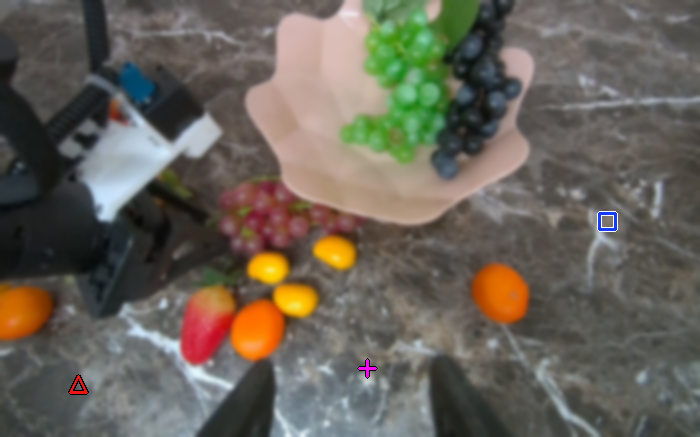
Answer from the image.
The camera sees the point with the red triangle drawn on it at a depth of 25.9 centimeters.
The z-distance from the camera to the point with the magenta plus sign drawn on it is 24.4 centimeters.
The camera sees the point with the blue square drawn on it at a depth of 26.4 centimeters.
